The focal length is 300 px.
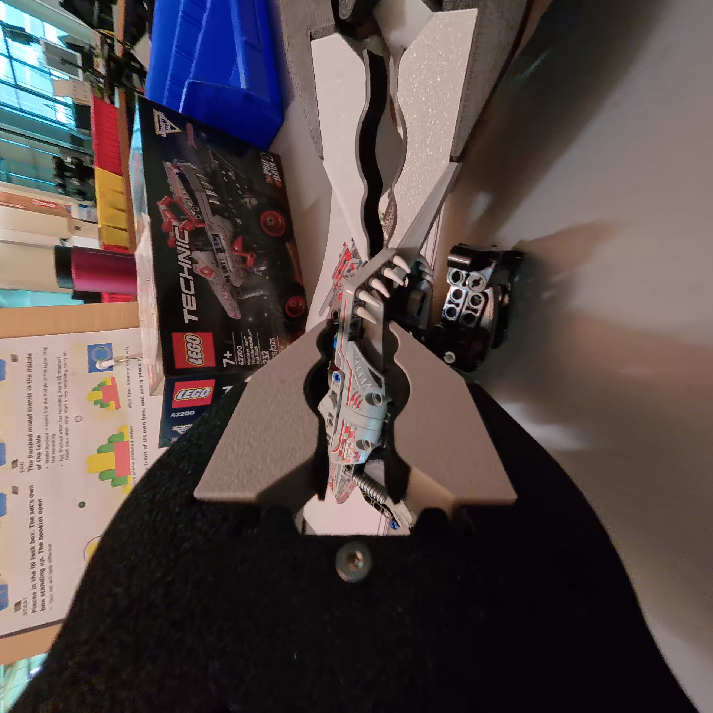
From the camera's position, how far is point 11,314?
0.314 metres

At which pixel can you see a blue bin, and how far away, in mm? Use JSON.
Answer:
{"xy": [216, 65], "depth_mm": 443}

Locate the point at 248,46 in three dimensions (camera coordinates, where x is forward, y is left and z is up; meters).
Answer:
(0.316, 0.114, 0.328)

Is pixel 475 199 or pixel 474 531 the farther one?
pixel 475 199

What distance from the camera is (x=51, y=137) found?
4627 millimetres

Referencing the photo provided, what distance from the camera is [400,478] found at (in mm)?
72

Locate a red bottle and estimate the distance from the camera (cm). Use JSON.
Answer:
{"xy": [100, 270], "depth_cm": 41.3}

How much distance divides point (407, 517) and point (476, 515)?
13.8 centimetres

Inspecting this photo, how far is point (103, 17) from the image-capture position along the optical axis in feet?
9.139

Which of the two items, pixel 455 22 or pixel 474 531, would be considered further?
pixel 455 22

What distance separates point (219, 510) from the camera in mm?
61

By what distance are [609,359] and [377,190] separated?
133 mm

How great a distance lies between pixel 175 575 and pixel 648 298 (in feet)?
0.591

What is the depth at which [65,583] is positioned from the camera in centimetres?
29.3

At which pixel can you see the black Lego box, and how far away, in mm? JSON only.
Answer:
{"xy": [216, 270], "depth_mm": 272}

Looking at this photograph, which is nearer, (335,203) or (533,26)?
(533,26)

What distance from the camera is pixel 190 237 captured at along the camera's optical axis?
0.869 ft

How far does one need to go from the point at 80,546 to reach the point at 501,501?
0.419 metres

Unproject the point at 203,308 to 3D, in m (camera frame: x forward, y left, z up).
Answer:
(0.256, 0.131, 0.041)

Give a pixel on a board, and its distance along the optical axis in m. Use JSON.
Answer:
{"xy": [58, 463], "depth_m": 0.305}

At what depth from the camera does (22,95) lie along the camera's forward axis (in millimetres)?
4476
